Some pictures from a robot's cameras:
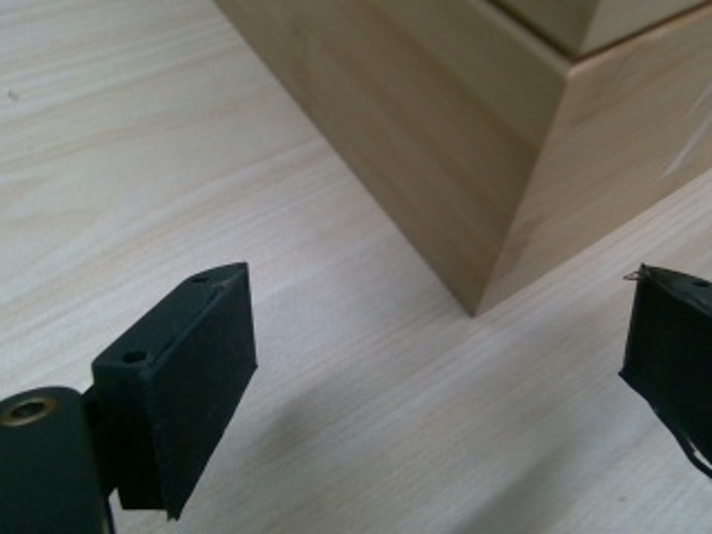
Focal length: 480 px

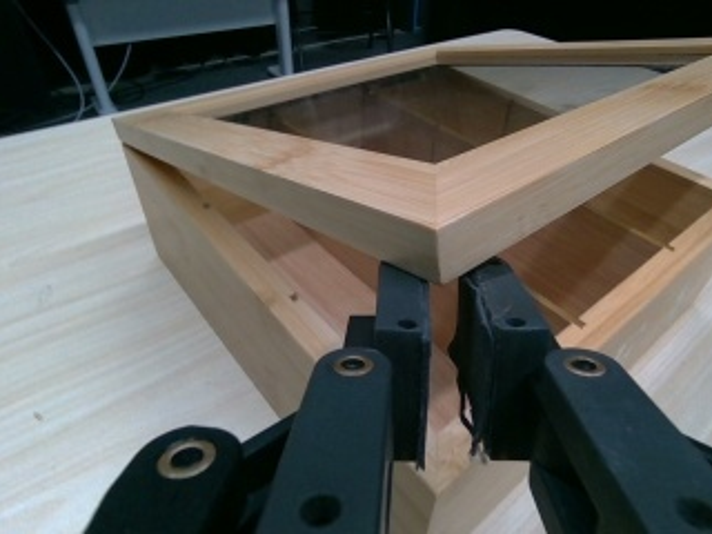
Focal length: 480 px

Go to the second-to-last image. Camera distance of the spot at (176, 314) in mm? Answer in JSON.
{"answer_mm": 75}
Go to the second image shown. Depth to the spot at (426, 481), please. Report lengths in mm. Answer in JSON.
{"answer_mm": 115}
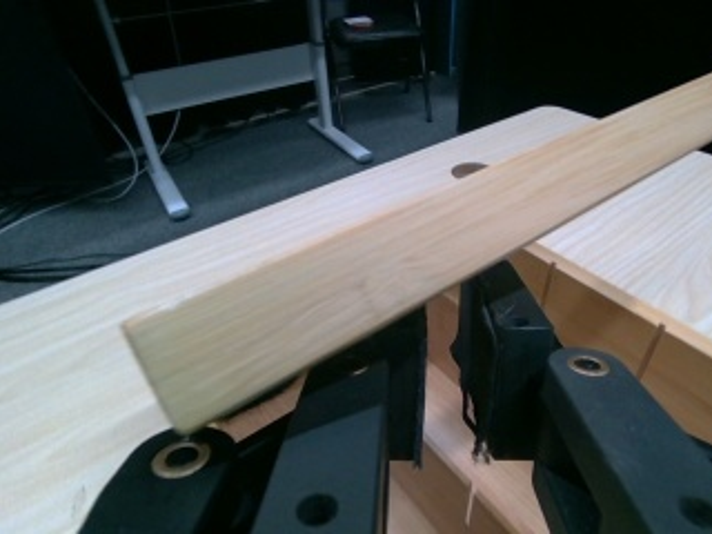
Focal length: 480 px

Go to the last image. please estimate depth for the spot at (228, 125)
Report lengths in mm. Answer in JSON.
{"answer_mm": 2493}
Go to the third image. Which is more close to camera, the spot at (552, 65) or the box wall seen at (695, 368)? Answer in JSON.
{"answer": "box wall seen at (695, 368)"}
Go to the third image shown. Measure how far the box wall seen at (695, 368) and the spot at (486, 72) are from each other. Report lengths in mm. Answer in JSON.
{"answer_mm": 1474}
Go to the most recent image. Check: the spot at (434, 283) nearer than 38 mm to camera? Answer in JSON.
{"answer": false}
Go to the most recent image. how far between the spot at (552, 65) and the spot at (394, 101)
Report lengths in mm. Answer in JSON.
{"answer_mm": 1521}
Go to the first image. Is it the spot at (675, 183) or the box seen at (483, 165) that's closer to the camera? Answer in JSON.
{"answer": "box seen at (483, 165)"}
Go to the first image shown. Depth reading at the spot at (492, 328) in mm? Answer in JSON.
{"answer_mm": 124}
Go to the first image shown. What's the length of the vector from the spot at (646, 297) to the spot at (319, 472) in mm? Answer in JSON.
{"answer_mm": 76}
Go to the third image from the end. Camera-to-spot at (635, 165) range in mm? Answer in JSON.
{"answer_mm": 105}
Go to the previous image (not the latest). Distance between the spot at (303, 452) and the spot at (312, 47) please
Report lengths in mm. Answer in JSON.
{"answer_mm": 2933}
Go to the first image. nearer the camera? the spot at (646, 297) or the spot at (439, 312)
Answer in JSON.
{"answer": "spot at (646, 297)"}
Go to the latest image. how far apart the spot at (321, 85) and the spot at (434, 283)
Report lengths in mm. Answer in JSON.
{"answer_mm": 2249}
